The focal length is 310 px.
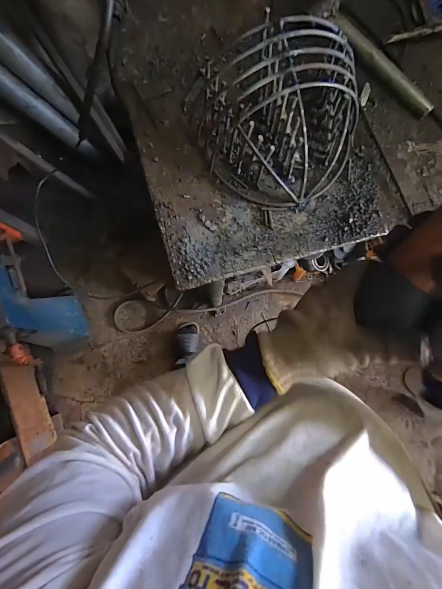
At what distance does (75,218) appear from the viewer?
4.233 ft

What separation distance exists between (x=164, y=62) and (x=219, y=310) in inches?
37.06

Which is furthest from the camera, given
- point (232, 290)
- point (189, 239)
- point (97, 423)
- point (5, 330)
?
point (232, 290)

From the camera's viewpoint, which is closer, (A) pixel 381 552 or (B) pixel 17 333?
(A) pixel 381 552

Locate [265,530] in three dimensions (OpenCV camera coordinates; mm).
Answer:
(27, 143, 184)

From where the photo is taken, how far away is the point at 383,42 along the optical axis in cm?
47.5

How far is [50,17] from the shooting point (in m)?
0.81

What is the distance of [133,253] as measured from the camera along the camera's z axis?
1.42 meters

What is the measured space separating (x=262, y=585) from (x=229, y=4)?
690 mm

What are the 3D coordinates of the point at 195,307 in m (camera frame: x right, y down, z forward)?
(-0.111, 0.055, 1.305)

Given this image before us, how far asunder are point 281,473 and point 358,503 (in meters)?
0.06

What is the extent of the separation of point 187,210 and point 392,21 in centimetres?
44.6

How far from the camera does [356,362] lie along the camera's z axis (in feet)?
0.88

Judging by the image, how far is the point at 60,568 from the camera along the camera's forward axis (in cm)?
16.0

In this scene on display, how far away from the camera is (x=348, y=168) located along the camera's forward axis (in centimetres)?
45.3

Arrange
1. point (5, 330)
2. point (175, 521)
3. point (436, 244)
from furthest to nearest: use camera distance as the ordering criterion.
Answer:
point (5, 330) > point (436, 244) > point (175, 521)

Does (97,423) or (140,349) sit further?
(140,349)

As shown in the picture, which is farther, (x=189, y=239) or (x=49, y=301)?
(x=49, y=301)

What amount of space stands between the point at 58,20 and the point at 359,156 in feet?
3.00

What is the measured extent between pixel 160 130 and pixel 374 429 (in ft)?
1.55

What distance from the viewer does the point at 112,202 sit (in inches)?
51.79

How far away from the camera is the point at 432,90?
1.551 feet

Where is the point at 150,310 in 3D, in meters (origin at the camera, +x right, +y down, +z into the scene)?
(-0.306, 0.069, 1.326)
